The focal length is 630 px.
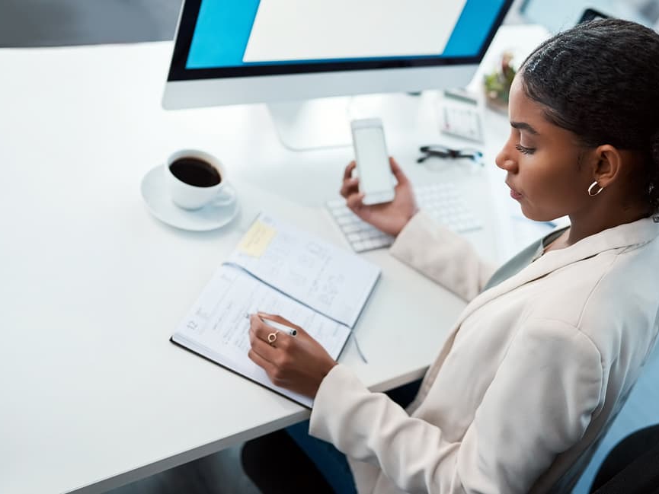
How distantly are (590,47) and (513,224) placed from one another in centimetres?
53

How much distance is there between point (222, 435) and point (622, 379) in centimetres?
46

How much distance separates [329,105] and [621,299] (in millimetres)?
743

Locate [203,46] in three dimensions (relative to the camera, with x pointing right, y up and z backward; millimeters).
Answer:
(-185, 296, -920)

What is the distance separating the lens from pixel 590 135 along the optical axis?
26.5 inches

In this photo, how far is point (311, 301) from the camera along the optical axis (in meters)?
0.89

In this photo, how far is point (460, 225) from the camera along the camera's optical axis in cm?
112

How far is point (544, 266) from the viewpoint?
0.77 m

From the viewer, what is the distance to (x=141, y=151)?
101 centimetres

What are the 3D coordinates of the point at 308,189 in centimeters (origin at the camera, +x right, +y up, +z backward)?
(-4, 10, -108)

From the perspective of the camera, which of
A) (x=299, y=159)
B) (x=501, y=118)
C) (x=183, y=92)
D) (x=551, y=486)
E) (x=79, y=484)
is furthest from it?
(x=501, y=118)

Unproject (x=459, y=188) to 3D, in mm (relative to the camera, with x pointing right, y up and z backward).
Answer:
(244, 110, -1196)

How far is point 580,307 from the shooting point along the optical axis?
664 millimetres

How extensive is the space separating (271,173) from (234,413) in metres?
0.47

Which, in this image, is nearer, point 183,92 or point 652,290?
point 652,290

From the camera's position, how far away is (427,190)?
1.16 metres

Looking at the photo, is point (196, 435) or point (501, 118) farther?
point (501, 118)

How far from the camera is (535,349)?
65 cm

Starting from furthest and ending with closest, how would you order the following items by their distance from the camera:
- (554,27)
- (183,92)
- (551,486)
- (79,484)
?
(554,27) > (183,92) > (551,486) > (79,484)

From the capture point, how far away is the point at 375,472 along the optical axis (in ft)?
2.86

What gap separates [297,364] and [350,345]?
0.38ft

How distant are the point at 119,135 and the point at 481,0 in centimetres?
68

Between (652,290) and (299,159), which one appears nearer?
(652,290)
